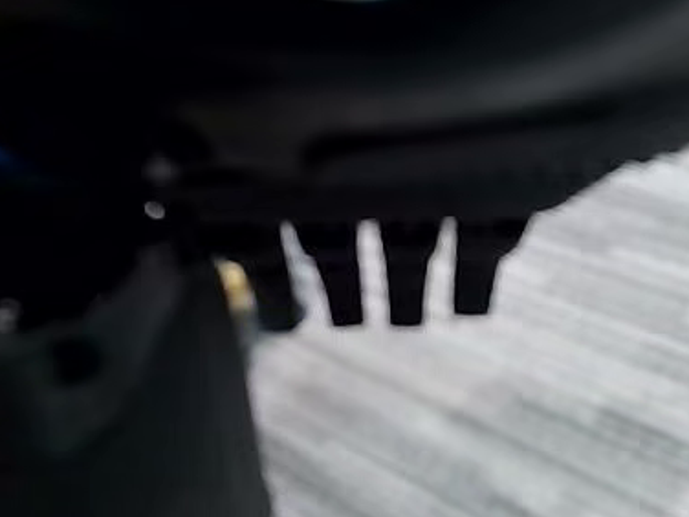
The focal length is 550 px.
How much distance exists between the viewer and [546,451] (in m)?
0.525

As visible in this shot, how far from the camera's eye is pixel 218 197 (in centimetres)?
6.8

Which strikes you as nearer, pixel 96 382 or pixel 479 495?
pixel 96 382

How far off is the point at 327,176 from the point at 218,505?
0.162ft

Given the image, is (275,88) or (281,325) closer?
(275,88)

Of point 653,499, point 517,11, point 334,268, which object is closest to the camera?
point 517,11

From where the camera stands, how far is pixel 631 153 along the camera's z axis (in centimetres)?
5.7

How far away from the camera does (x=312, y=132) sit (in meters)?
0.057

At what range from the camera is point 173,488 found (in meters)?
0.072

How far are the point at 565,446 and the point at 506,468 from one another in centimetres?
6.4

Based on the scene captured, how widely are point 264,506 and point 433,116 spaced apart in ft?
0.228

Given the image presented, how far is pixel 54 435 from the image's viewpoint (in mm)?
63

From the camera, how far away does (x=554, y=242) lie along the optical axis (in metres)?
0.642

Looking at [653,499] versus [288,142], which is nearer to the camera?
[288,142]

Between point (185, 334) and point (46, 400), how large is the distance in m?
0.018

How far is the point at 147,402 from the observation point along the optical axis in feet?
0.225

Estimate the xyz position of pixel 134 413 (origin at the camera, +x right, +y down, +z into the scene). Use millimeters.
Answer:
(-25, 19, 67)

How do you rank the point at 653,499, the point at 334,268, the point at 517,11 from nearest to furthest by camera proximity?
the point at 517,11, the point at 334,268, the point at 653,499

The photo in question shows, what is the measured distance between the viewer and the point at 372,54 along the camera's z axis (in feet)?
0.161

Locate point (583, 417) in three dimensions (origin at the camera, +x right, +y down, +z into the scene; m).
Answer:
(0.246, 0.162, 0.530)

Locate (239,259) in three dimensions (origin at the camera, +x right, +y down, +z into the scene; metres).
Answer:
(-0.017, 0.000, 0.094)

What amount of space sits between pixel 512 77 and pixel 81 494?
6.5 centimetres
